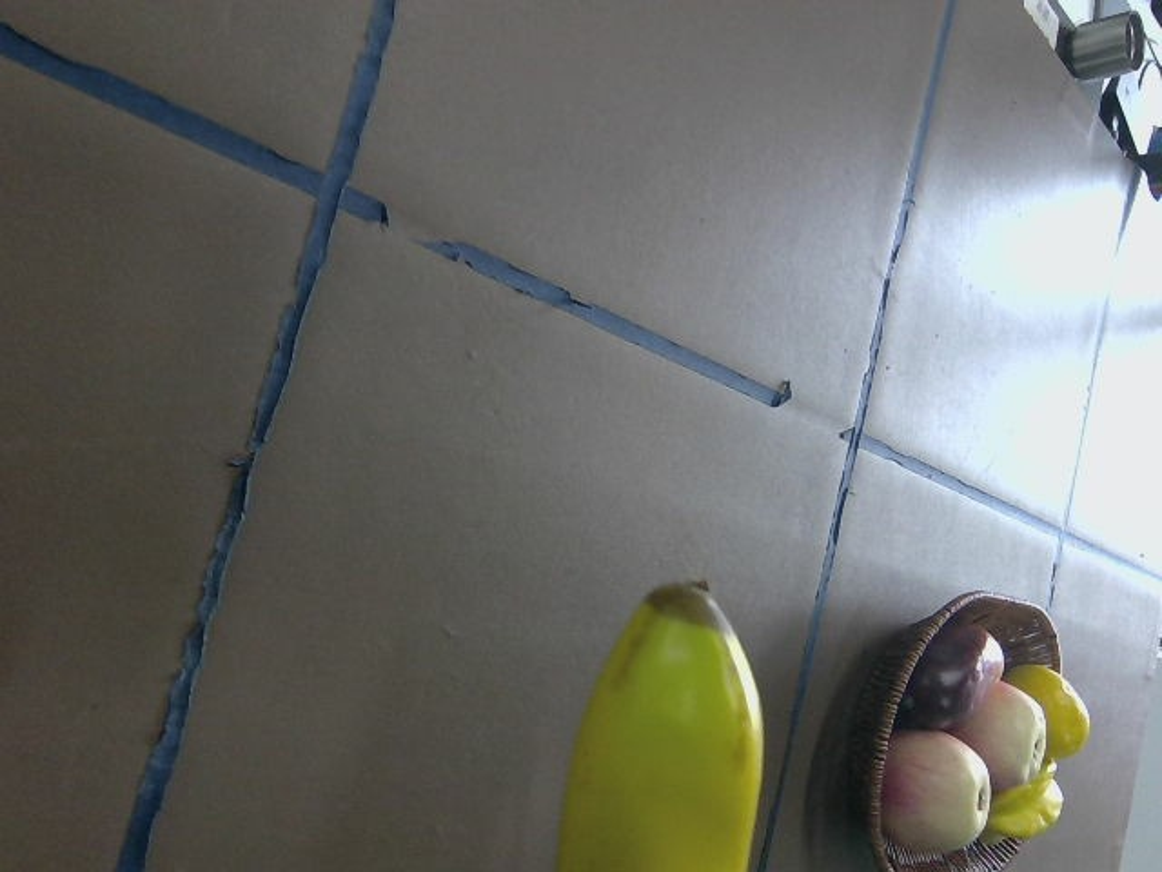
Is a small leftward camera yaw a good way to centre the dark purple fruit at (963,662)?
[A] no
[B] yes
[A]
Mirror this picture across its horizontal midline: is the basket at (1023,627) now right or left of centre?
[A] left
[B] right
[B]
